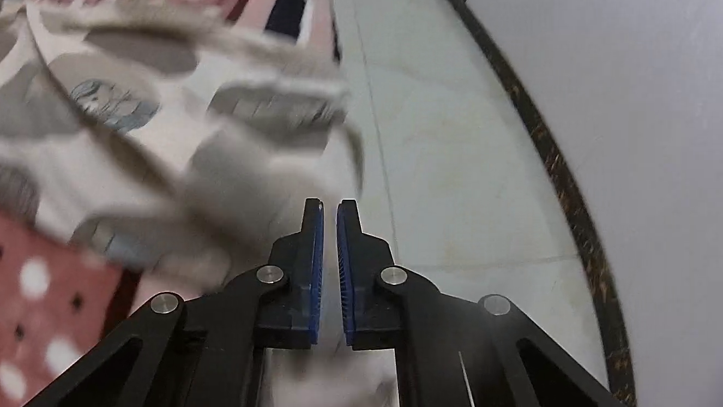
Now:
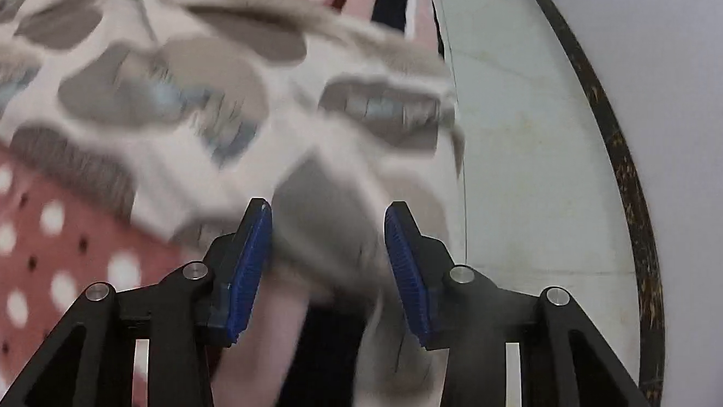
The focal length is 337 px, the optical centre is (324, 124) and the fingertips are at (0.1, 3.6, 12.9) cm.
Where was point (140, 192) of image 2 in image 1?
[43, 198]
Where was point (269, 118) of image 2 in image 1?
[160, 124]
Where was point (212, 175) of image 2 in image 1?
[104, 178]
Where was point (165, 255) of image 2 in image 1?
[69, 256]
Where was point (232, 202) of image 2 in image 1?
[123, 201]
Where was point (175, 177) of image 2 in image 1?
[72, 182]
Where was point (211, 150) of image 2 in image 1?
[105, 155]
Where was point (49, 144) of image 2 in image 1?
out of view
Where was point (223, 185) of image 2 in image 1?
[115, 186]
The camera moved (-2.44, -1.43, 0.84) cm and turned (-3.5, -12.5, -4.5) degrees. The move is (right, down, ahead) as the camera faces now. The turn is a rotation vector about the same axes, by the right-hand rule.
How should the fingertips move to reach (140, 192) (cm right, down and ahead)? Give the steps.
Same point in image 1: (43, 198)
Lens distortion: too large to triangulate
Depth ≈ 14.6 cm
Right of the camera ≈ -9.1 cm
Down from the camera ≈ 3.4 cm
Offset = (right, down, depth) − fingertips = (-9.1, 3.4, 14.6) − (0.1, 3.6, 12.9) = (-9.2, -0.2, 1.7) cm
Would the fingertips close on that exact spot? no
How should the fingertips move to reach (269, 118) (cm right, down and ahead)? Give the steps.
Same point in image 1: (160, 124)
Lens distortion: too large to triangulate
Depth ≈ 19.6 cm
Right of the camera = (x − centre x) × depth / focal length = (269 − 324) × 19.6 / 337 = -3.2 cm
Down from the camera = (y − centre y) × depth / focal length = (118 − 124) × 19.6 / 337 = -0.3 cm
Offset = (right, down, depth) − fingertips = (-3.2, -0.3, 19.6) − (0.1, 3.6, 12.9) = (-3.3, -3.9, 6.7) cm
Would the fingertips close on that exact spot? no
